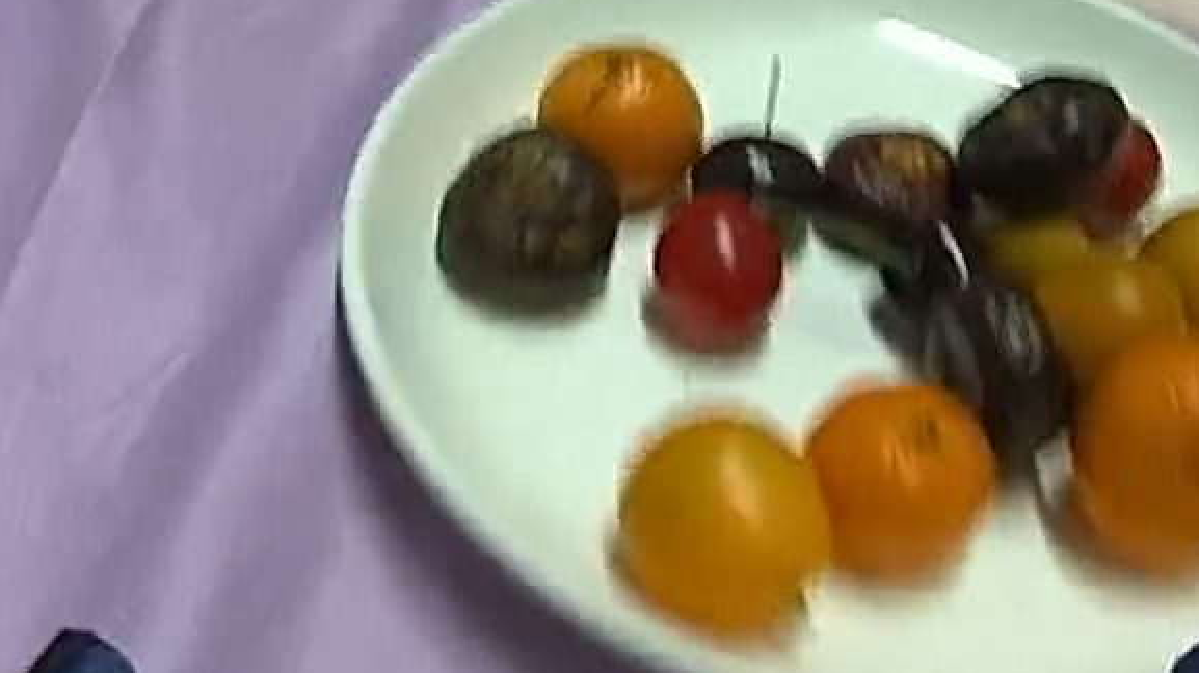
Query: Give me the range from the camera to the white plate. A rough figure will do.
Result: about 0.23 m
Query: More than 0.07 m wide: is that true of the orange near 894,451?
Result: nope
Query: If you measured straight from the orange near 894,451 to the white plate near 1033,649 with a ruler, what would you get? A rough figure will do.
Result: about 0.05 m
